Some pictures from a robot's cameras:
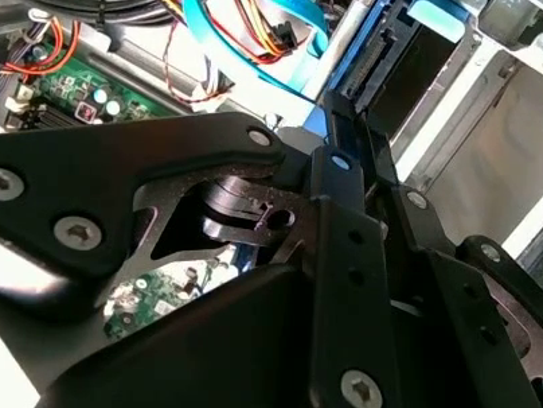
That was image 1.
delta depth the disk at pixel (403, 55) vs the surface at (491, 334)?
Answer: 7.2cm, approximately.
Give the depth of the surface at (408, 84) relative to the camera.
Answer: Around 16.1cm.
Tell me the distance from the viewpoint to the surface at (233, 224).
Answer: Estimated at 11.2cm.
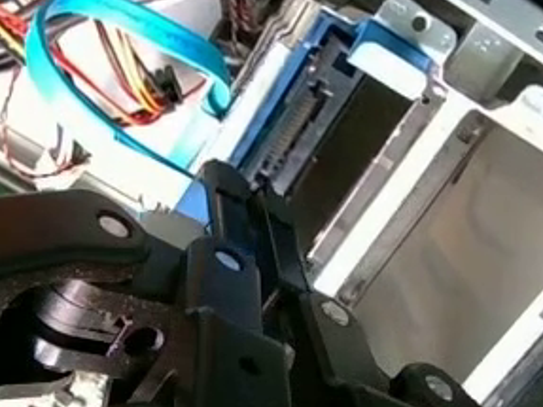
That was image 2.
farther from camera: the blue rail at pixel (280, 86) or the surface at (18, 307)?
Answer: Probably the blue rail at pixel (280, 86).
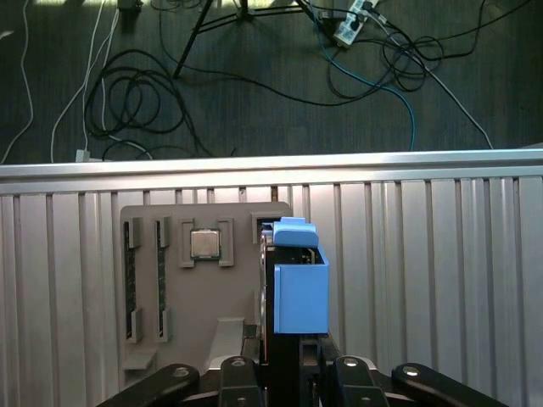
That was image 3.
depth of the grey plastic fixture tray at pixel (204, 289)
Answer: 41.0cm or so.
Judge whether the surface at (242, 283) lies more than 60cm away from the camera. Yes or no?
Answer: no
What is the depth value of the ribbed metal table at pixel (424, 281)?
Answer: 43.2cm, roughly.
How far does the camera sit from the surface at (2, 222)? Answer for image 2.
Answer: Roughly 9.7cm.
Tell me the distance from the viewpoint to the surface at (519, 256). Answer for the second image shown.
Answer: I'd say 22.2cm.
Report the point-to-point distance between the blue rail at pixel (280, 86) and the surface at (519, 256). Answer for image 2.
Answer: About 9.3cm.
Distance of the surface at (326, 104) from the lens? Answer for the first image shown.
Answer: About 15.0cm from the camera.
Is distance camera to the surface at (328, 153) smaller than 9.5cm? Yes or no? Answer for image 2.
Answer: no
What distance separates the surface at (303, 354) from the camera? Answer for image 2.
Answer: Close to 11.6cm.
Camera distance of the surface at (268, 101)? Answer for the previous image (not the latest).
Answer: Roughly 17.8cm from the viewpoint.
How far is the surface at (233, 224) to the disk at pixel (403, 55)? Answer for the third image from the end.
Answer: 8.3cm or so.
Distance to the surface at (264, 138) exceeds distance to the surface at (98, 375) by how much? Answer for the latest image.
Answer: By about 84.6cm.
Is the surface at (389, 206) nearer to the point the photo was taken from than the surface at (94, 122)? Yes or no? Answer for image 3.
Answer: yes
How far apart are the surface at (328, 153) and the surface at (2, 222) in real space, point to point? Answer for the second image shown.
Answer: My estimate is 9.4cm.
